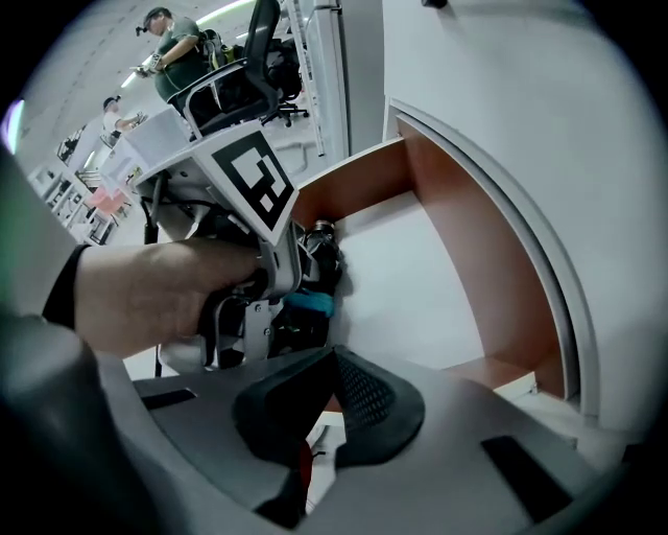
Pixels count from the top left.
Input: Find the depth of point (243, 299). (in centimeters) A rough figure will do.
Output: About 11 cm.
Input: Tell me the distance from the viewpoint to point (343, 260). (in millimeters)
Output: 258 mm.
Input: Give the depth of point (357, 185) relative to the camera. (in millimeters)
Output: That's 228 mm.
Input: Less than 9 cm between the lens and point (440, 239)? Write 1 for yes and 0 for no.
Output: 0
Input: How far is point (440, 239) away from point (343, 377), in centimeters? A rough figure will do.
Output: About 21 cm, straight-line.
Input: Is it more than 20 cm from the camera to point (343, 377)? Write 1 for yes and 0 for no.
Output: 0
